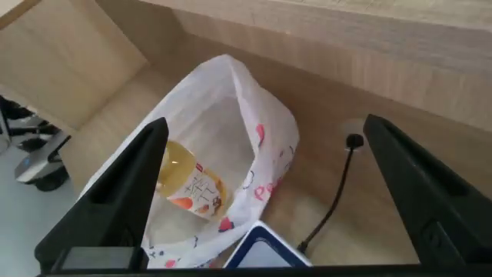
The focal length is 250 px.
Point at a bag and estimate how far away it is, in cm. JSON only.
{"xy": [231, 123], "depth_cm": 43.5}
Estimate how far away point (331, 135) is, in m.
0.393
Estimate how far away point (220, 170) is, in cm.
42.9
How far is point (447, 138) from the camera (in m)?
0.326
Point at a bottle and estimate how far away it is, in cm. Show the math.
Pixel: (190, 185)
Opposite edges: (178, 205), (202, 167)
Size in the image = √((202 - 178)² + (205 - 167)²) = 45 px
Physical size ≈ 5.5 cm
Distance from the camera = focal length × physical size / size in the image = 250 × 5.5 / 45 = 30.6 cm
